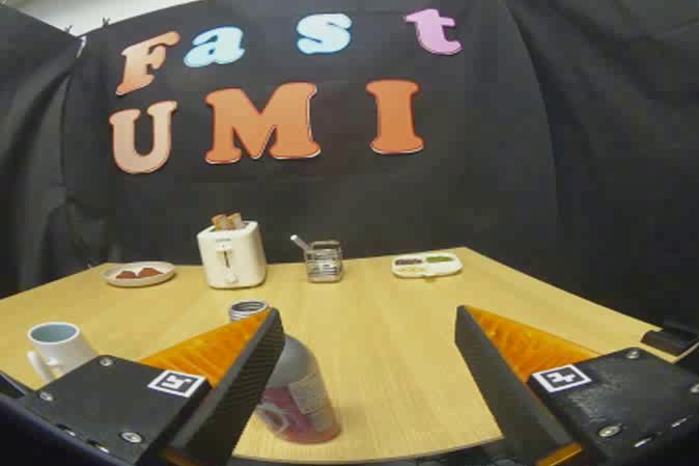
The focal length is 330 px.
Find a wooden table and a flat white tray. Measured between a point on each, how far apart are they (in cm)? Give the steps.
Wooden table: pixel (400, 359), depth ≈ 37.8 cm
Flat white tray: pixel (426, 265), depth ≈ 75.9 cm
Offset in the image plane ≈ 11.6 cm
Depth offset = 75.9 - 37.8 = 38.1 cm
Distance = √(offset in the image plane² + depth offset²) = √(11.6² + 38.1²) = 39.8 cm
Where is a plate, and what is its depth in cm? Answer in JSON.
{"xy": [139, 273], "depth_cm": 76.2}
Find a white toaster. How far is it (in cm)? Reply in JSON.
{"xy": [231, 253], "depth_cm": 70.4}
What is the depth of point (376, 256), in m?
0.976
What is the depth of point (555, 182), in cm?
99.8
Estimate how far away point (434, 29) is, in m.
1.013
